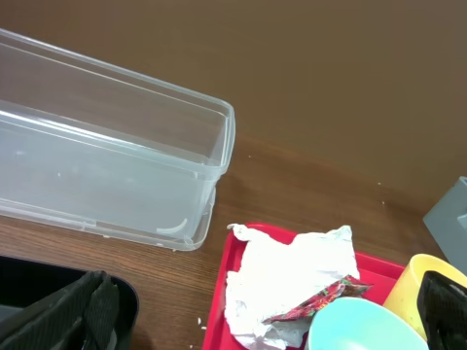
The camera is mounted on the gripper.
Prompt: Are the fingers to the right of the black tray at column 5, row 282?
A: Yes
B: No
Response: A: Yes

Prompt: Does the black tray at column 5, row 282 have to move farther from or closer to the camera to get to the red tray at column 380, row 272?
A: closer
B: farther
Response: B: farther

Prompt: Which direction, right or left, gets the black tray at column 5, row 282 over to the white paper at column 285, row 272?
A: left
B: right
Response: B: right

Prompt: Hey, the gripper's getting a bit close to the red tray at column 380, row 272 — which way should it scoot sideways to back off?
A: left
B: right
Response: A: left

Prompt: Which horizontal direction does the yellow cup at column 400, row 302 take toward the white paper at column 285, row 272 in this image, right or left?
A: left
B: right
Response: A: left

